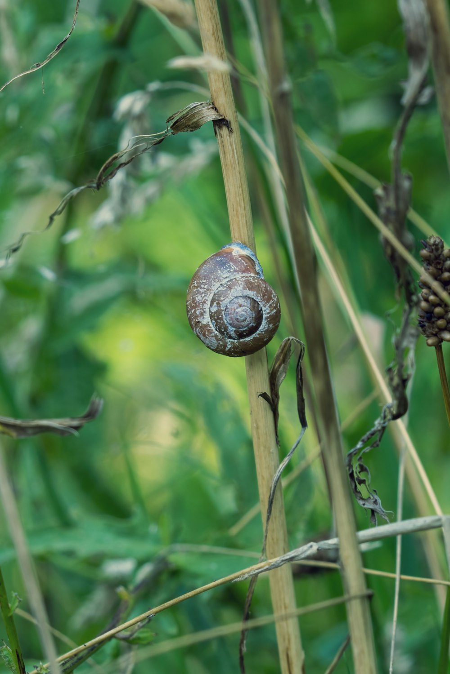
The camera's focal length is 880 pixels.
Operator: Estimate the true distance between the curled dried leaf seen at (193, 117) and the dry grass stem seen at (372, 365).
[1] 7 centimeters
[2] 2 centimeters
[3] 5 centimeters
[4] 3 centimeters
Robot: 1
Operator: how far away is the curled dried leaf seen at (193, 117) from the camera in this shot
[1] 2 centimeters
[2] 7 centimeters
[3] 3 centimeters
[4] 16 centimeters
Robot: 4
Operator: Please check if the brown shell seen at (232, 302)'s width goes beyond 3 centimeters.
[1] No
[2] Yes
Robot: 1
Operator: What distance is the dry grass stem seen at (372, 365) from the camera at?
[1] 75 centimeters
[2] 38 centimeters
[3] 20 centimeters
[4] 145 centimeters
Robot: 3
